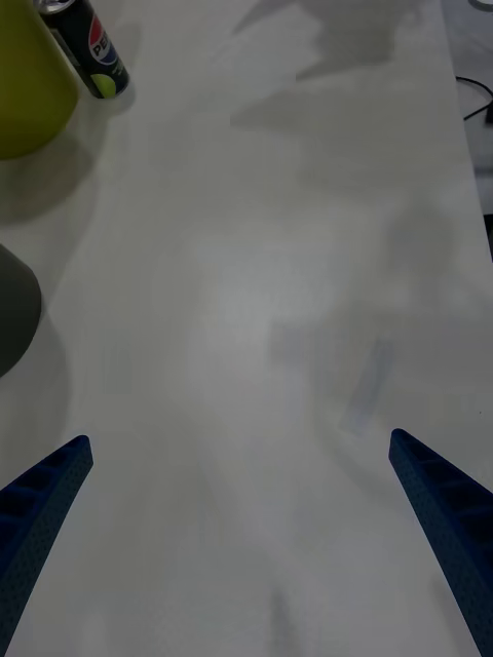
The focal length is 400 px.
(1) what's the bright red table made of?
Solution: the table isn't red, it's whitish-grey
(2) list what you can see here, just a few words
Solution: pepsi can, yellow-green container, dark grey round object, pale table, black cable, blue gripper fingers
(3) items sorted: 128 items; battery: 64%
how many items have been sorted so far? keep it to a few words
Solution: 128 items
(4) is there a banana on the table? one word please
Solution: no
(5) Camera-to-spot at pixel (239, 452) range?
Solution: 33.3 cm, roughly.
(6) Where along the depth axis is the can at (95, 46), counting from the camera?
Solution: 43.4 cm or so.
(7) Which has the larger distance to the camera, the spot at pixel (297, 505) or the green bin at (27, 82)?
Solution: The green bin at (27, 82), I'd say.
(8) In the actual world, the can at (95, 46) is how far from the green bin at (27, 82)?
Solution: Just about 8.3 cm.
